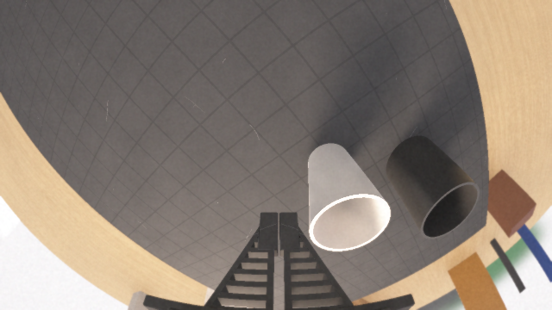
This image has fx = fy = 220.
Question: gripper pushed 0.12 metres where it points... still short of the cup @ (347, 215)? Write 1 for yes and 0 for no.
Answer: 0

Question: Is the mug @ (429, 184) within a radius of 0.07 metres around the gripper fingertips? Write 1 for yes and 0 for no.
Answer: 0

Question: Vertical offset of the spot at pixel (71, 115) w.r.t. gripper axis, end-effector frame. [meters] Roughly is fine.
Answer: Jog 0.04 metres up.

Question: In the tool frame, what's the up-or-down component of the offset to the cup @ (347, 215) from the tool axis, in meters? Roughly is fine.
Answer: Should be 0.06 metres down.

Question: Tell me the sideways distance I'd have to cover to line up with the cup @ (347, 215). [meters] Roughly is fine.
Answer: 0.07 metres right, more or less.

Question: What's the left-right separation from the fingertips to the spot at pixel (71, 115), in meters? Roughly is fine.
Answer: That's 0.29 metres left.

